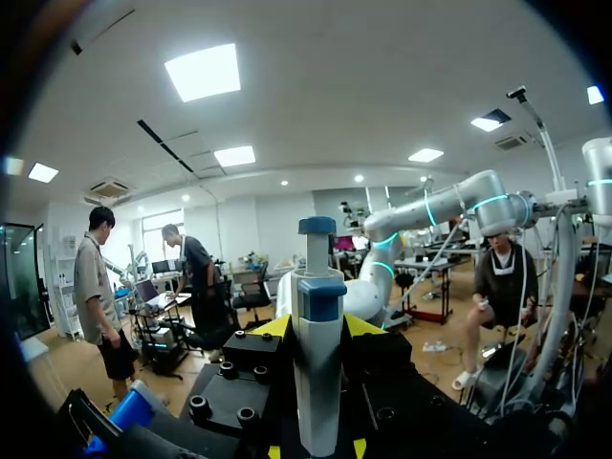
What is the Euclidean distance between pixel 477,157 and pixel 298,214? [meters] 4.98 m
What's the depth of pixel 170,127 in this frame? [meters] 1.60 m
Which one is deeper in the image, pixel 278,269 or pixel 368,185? pixel 368,185
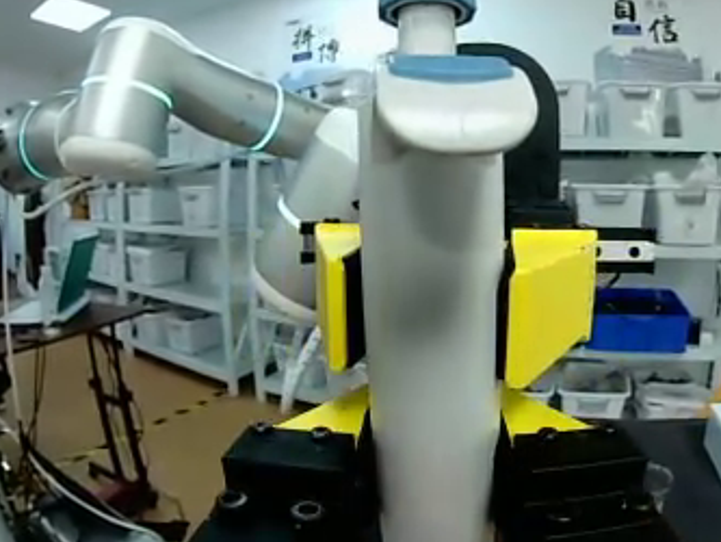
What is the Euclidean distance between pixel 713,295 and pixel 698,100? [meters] 1.03 m
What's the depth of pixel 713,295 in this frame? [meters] 1.77 m
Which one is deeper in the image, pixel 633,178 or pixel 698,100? pixel 633,178
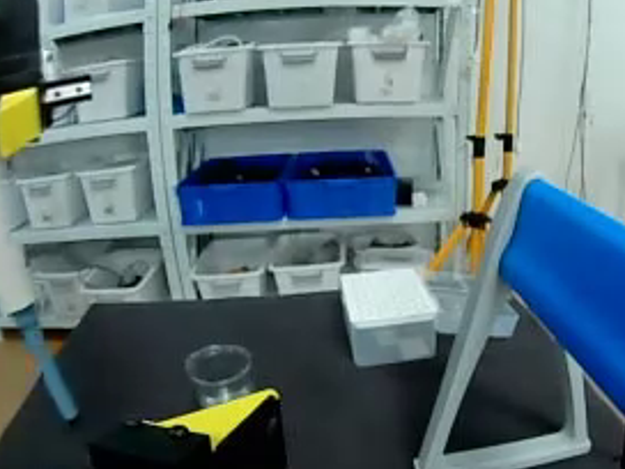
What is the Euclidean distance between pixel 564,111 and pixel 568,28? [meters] 0.45 m
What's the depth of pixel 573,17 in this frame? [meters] 2.07 m
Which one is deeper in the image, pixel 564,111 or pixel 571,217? pixel 564,111
